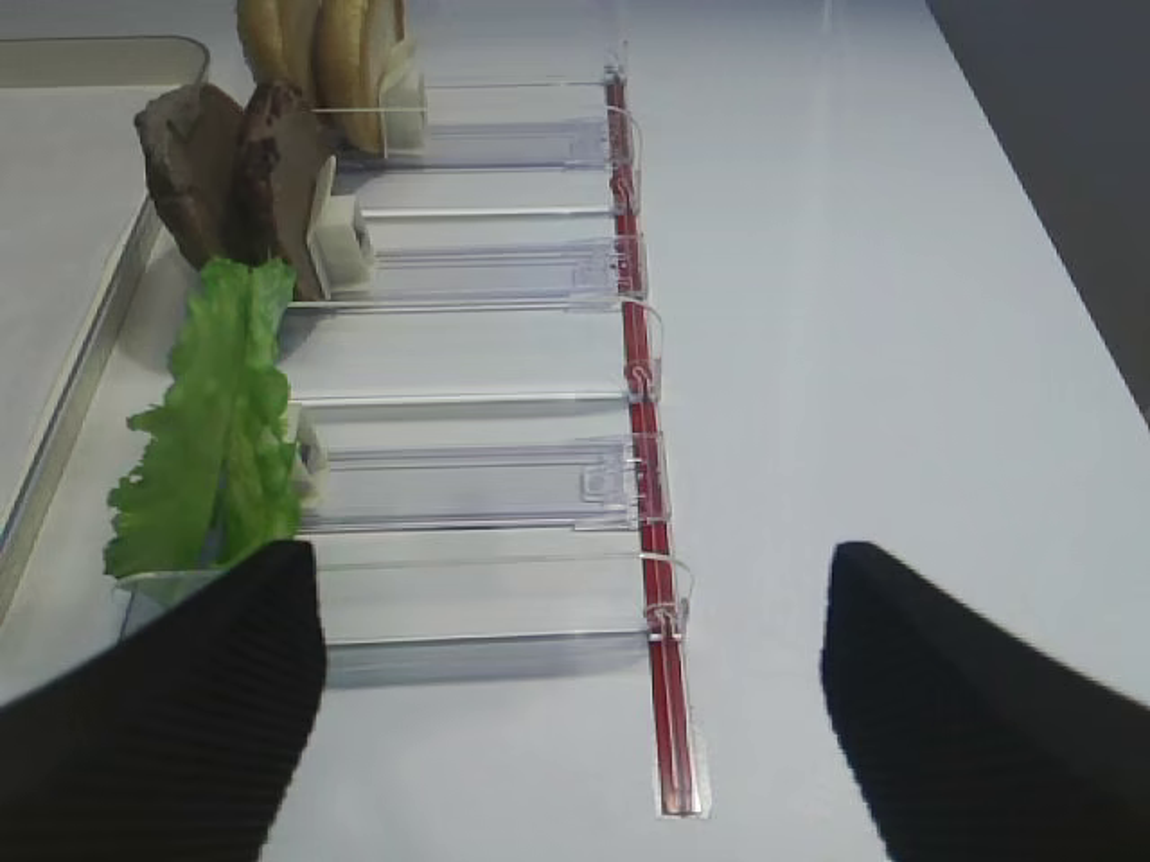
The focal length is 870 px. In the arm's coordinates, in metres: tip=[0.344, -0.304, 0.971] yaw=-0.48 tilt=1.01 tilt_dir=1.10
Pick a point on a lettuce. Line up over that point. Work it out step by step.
Lettuce: pixel (216, 422)
Spot straight below the gripper: (587, 836)
Offset right in the picture ≈ -0.109 m
Offset up in the picture ≈ 0.098 m
Picture right, in the arm's axes = (cos(yaw), sin(yaw)) = (cos(-0.48), sin(-0.48)) = (0.887, -0.462)
Picture up, in the arm's axes = (-sin(yaw), cos(yaw)) = (0.462, 0.887)
Move = offset right × picture right + offset up × picture up = -0.109 × (0.887, -0.462) + 0.098 × (0.462, 0.887) = (-0.051, 0.137) m
Goal = tip + move = (0.344, -0.304) + (-0.051, 0.137) = (0.293, -0.167) m
Length of the move = √((-0.051)² + 0.137²) = 0.146 m
Lined up already (within 0.02 m)? 0.146 ≥ 0.02, so no
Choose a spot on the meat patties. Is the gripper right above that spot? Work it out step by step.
Meat patties: pixel (223, 169)
Spot straight below the gripper: (587, 836)
Offset right in the picture ≈ -0.140 m
Offset up in the picture ≈ 0.226 m
Picture right, in the arm's axes = (cos(yaw), sin(yaw)) = (cos(-0.48), sin(-0.48)) = (0.887, -0.462)
Picture up, in the arm's axes = (-sin(yaw), cos(yaw)) = (0.462, 0.887)
Move = offset right × picture right + offset up × picture up = -0.140 × (0.887, -0.462) + 0.226 × (0.462, 0.887) = (-0.020, 0.265) m
Goal = tip + move = (0.344, -0.304) + (-0.020, 0.265) = (0.324, -0.039) m
Length of the move = √((-0.020)² + 0.265²) = 0.266 m
Lined up (within 0.02 m)? 0.266 ≥ 0.02, so no
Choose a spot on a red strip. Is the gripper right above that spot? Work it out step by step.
Red strip: pixel (645, 467)
Spot straight below the gripper: (587, 836)
Offset right in the picture ≈ 0.024 m
Offset up in the picture ≈ 0.130 m
Picture right, in the arm's axes = (cos(yaw), sin(yaw)) = (cos(-0.48), sin(-0.48)) = (0.887, -0.462)
Picture up, in the arm's axes = (-sin(yaw), cos(yaw)) = (0.462, 0.887)
Move = offset right × picture right + offset up × picture up = 0.024 × (0.887, -0.462) + 0.130 × (0.462, 0.887) = (0.081, 0.104) m
Goal = tip + move = (0.344, -0.304) + (0.081, 0.104) = (0.425, -0.200) m
Length of the move = √(0.081² + 0.104²) = 0.132 m
Lined up (within 0.02 m)? 0.132 ≥ 0.02, so no
